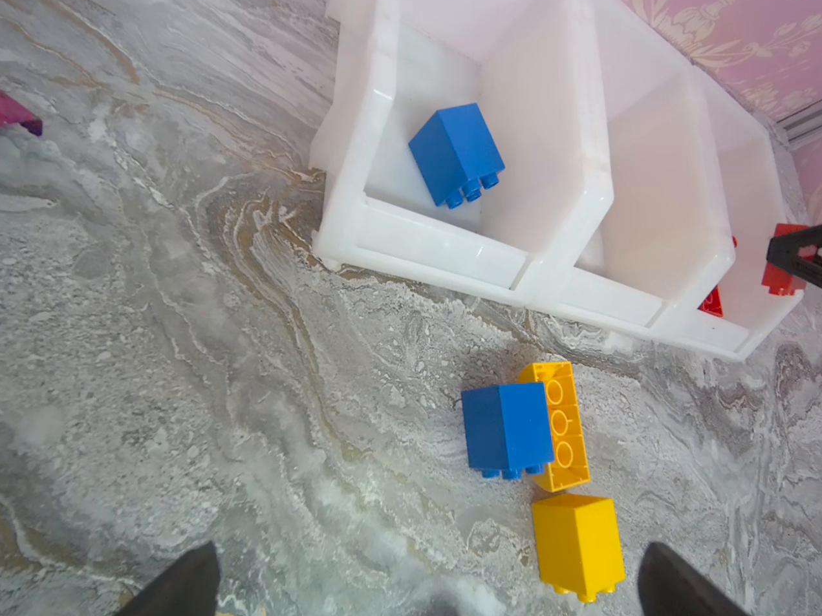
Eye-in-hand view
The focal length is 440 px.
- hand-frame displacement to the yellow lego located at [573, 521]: right: 7 cm / down: 10 cm / forward: 9 cm
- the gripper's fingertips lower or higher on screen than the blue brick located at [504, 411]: lower
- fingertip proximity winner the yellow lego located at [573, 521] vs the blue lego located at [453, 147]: the yellow lego
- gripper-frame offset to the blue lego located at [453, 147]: right: 1 cm / up: 6 cm / forward: 18 cm
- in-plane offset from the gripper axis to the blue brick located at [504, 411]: right: 4 cm / down: 4 cm
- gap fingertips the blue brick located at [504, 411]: 12 cm
